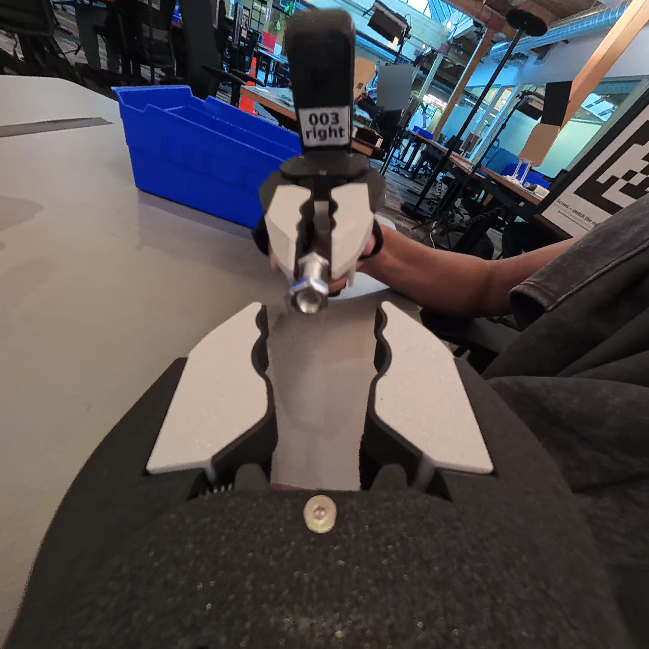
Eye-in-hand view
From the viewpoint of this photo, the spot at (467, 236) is 2.90 m away.
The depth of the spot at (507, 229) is 2.47 m.
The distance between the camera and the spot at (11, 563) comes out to 0.12 m.
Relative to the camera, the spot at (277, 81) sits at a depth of 4.87 m.
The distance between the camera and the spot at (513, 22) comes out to 2.55 m.
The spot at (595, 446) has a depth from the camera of 0.23 m.
